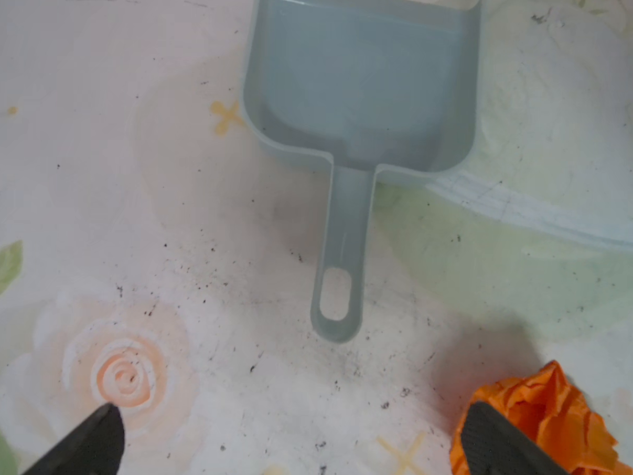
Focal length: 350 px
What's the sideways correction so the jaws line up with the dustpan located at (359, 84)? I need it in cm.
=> Right by 3.8 cm
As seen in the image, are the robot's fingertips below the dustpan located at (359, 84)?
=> Yes
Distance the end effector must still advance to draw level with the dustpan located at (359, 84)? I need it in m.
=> Around 0.151 m
